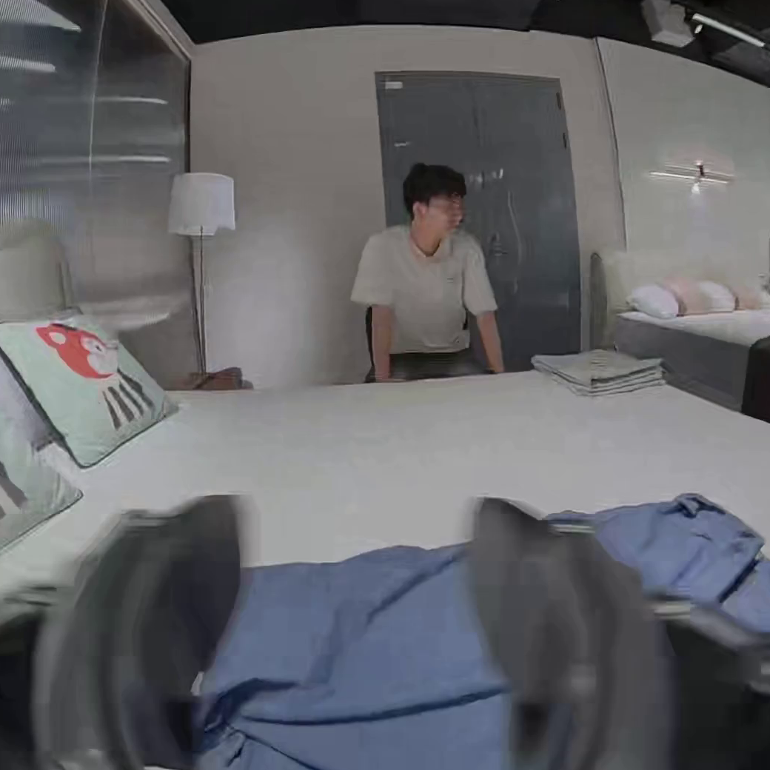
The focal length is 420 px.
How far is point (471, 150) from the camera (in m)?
2.743
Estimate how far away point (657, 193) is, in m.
2.747
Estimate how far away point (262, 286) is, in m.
2.768
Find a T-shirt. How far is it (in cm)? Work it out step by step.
Location: (429, 295)
Endpoints: (352, 290), (490, 287)
Span in the image = sqrt((490 - 352)^2 + (290 - 287)^2) = 138 px
True span: about 49.5 cm
Distance from the camera = focal length * true span / span in the image = 420 * 49.5 / 138 = 150.7 cm
